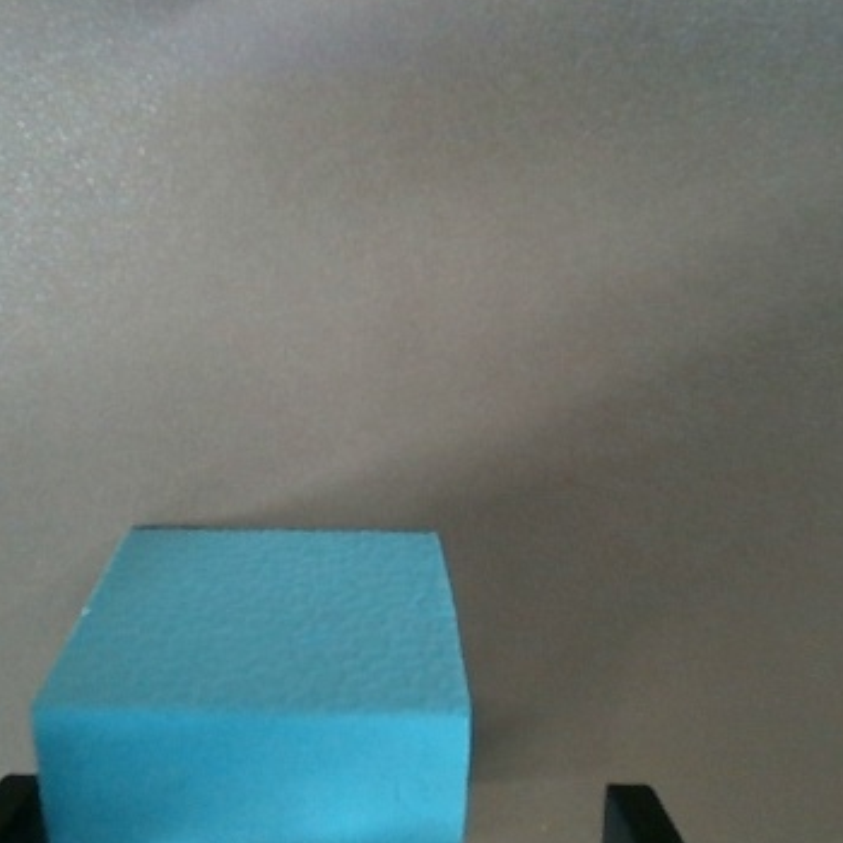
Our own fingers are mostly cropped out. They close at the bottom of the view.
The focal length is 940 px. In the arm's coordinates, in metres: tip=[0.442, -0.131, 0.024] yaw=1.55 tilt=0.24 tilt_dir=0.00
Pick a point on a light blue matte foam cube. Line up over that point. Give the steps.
Light blue matte foam cube: pixel (254, 714)
Going straight down, the gripper lands at: (329, 830)
Offset right in the image ~ -0.007 m
Offset up in the image ~ 0.042 m
Image right, in the arm's axes = (cos(yaw), sin(yaw)) = (cos(1.55), sin(1.55)) = (0.021, 1.000)
Image up, in the arm's axes = (-sin(yaw), cos(yaw)) = (-1.000, 0.021)
Move = offset right * image right + offset up * image up = -0.007 * (0.021, 1.000) + 0.042 * (-1.000, 0.021) = (-0.042, -0.006) m
New position = tip + move = (0.442, -0.131) + (-0.042, -0.006) = (0.400, -0.137) m
Distance to move = sqrt((-0.042)**2 + (-0.006)**2) = 0.042 m
Lined up before moving (within 0.02 m)? 0.042 >= 0.02, so no
